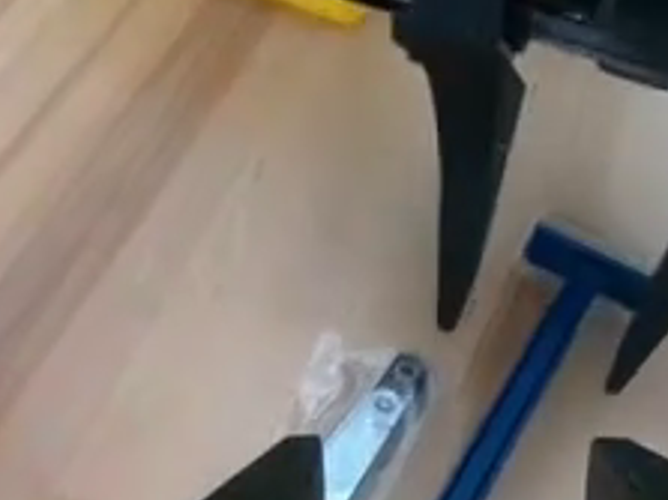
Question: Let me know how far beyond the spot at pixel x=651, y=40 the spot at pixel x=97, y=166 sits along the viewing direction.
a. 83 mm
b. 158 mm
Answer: a

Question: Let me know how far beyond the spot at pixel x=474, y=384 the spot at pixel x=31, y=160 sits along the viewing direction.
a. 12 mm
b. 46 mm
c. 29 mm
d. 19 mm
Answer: b

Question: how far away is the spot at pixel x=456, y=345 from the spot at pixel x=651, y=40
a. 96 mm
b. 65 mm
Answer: a

